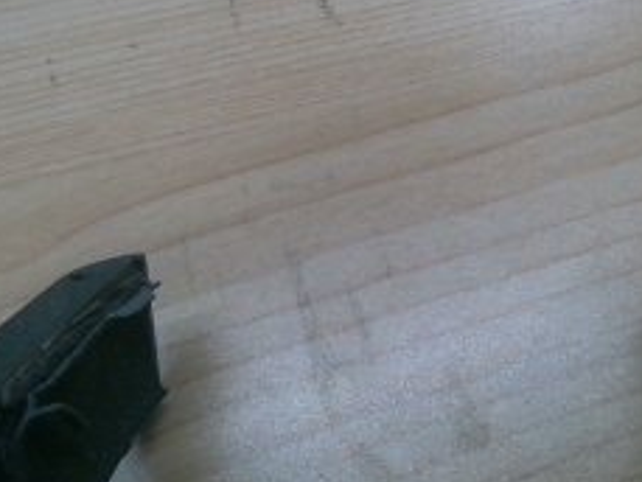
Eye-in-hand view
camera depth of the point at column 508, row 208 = 11 cm
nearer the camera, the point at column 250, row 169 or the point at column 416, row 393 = the point at column 416, row 393
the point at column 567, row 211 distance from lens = 11 cm
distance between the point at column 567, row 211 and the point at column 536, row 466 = 5 cm
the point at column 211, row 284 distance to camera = 11 cm
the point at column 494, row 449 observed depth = 9 cm
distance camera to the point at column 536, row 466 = 9 cm
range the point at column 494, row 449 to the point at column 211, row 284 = 6 cm
